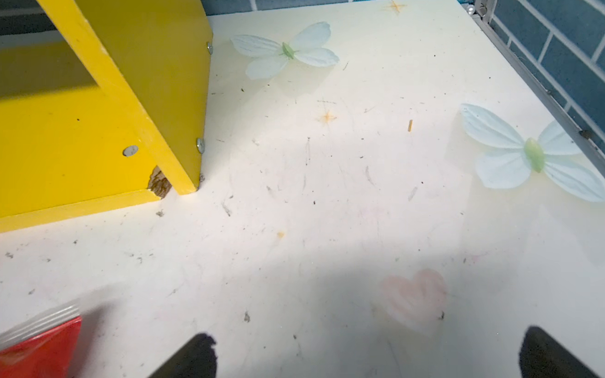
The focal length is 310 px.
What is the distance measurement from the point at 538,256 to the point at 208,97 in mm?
271

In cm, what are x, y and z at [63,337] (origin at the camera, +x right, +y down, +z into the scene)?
(-10.5, 6.2, 17.0)

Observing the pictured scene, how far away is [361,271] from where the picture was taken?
0.179 metres

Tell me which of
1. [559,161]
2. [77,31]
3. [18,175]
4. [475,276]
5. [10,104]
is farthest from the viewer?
[10,104]

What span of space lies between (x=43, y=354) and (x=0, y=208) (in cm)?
11.3

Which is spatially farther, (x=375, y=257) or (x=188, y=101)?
(x=188, y=101)

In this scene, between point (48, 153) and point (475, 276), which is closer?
point (475, 276)

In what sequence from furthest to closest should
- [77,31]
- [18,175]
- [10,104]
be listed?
[10,104] → [18,175] → [77,31]

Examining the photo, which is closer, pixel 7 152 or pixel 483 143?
pixel 483 143

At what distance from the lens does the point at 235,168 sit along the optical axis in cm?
23.4

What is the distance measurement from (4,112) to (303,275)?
10.54 inches

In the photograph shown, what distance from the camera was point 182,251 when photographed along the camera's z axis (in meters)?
0.205

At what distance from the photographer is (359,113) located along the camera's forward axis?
250mm

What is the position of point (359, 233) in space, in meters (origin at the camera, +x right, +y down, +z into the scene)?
(0.037, 0.026, 0.191)

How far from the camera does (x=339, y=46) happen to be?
31.2 cm

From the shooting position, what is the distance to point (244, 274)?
19.0 centimetres

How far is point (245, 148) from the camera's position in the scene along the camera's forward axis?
0.798 feet

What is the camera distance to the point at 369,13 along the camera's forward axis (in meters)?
0.350

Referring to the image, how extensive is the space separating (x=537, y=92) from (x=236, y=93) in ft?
0.873

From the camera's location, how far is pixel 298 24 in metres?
0.349

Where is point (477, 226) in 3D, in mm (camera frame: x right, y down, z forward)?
(111, 22, 181)

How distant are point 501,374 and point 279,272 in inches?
4.83

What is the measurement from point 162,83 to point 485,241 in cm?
21.3
